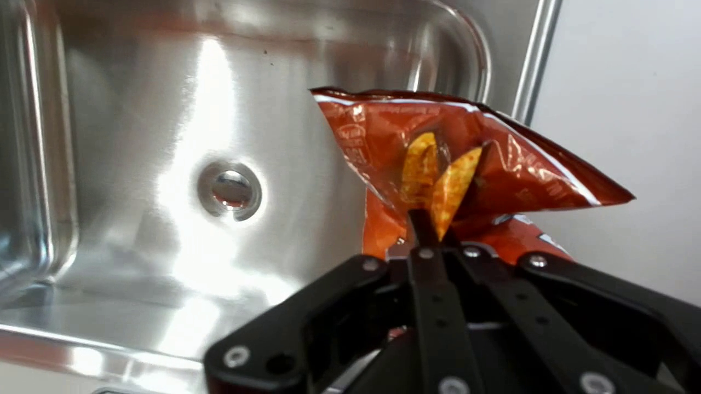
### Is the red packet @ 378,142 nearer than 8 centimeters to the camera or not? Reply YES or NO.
NO

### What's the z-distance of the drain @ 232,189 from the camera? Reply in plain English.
Approximately 34.5 centimeters.

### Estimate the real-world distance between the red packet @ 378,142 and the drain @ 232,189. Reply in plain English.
Close to 21.9 centimeters.

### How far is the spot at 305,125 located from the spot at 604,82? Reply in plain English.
approx 20.5 centimeters

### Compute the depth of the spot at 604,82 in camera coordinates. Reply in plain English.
I'd say 23.7 centimeters.

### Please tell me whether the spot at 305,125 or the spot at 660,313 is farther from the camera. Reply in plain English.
I think the spot at 305,125.

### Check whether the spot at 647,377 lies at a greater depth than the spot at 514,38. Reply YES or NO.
NO

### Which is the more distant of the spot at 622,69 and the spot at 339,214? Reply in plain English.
It's the spot at 339,214.

